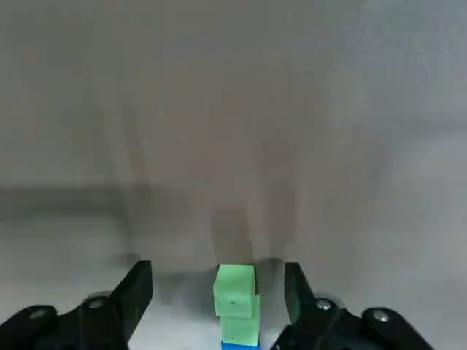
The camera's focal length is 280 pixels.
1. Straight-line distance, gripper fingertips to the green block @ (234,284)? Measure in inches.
0.5
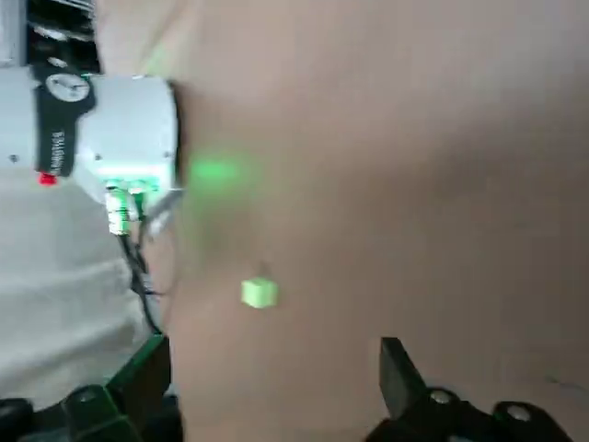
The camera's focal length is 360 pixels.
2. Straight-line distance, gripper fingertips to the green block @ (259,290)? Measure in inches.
6.5
